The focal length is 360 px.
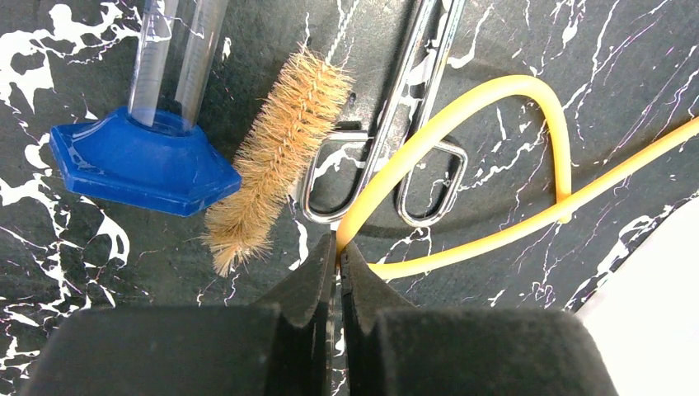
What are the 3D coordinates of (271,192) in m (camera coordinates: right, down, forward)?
(-0.028, -0.004, 0.142)

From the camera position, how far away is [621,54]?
6.20 inches

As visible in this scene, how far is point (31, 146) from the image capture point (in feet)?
0.434

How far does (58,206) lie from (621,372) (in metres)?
0.414

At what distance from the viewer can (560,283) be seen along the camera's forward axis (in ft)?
0.798

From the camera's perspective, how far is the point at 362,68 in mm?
140

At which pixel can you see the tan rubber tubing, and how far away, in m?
[494,90], 0.132 m

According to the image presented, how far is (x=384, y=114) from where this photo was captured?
5.95 inches

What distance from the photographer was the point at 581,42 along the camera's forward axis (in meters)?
0.151

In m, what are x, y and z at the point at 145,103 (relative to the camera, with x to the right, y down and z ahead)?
(-0.058, -0.029, 0.104)

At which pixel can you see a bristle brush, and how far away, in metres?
(276, 157), 0.135 metres

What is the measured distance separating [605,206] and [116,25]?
25.7cm

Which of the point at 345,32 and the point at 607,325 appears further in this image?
the point at 607,325

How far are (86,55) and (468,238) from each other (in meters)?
0.192

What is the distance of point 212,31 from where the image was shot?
0.123 m

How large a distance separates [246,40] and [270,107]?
26 millimetres

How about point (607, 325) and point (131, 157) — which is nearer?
point (131, 157)

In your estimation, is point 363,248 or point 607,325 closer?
point 363,248

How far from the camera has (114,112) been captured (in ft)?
0.346
